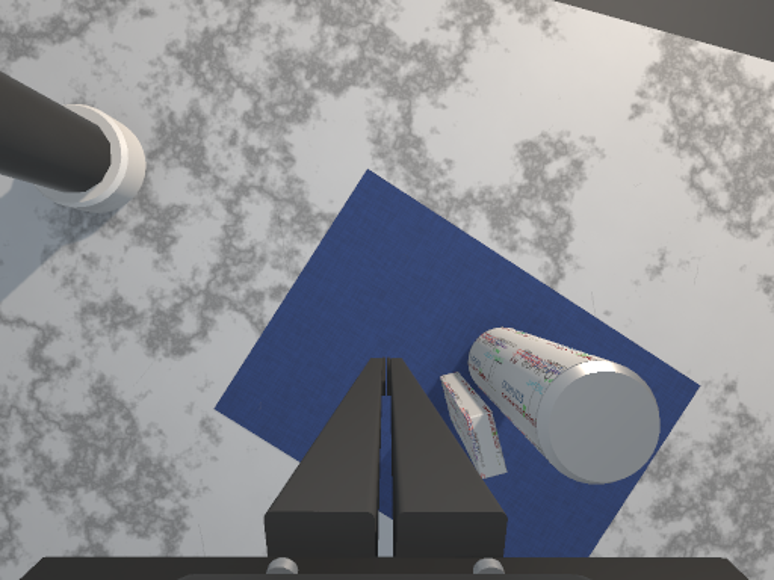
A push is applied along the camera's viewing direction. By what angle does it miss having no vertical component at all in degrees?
89°
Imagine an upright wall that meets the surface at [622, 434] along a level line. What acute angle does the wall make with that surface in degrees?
90°
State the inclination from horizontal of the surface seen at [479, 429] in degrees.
1°
